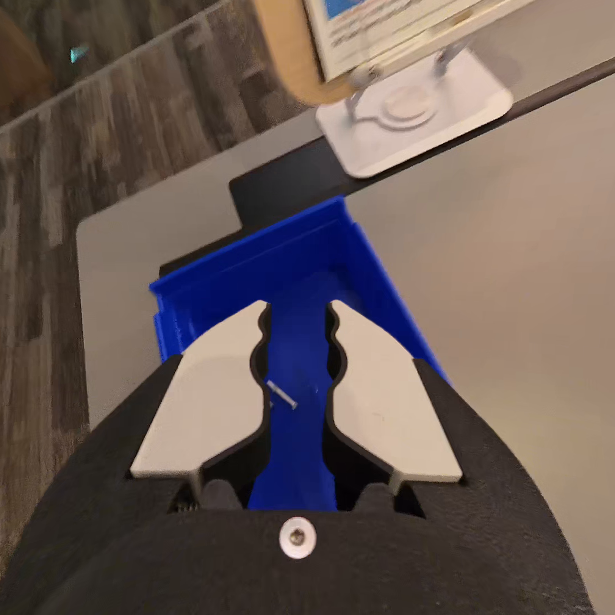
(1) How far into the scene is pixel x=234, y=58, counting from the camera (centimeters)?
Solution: 183.7 cm.
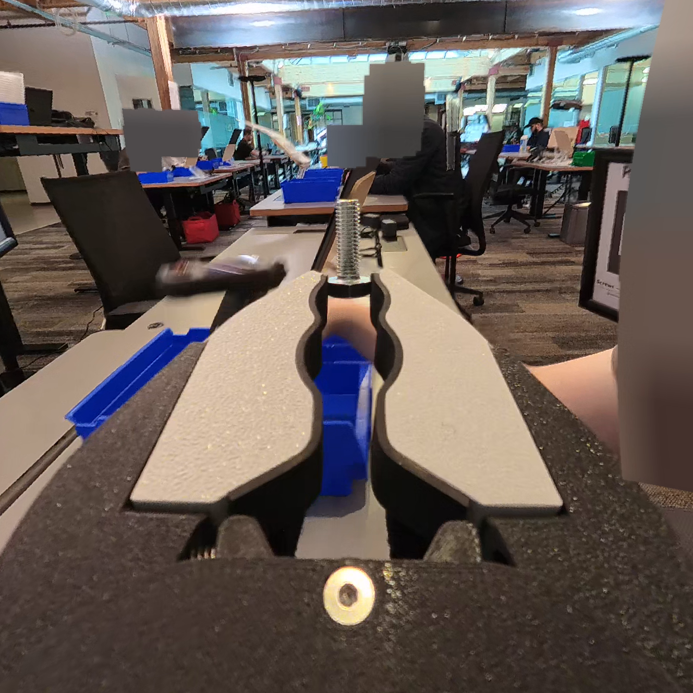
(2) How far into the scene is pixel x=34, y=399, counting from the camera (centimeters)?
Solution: 64.7 cm.
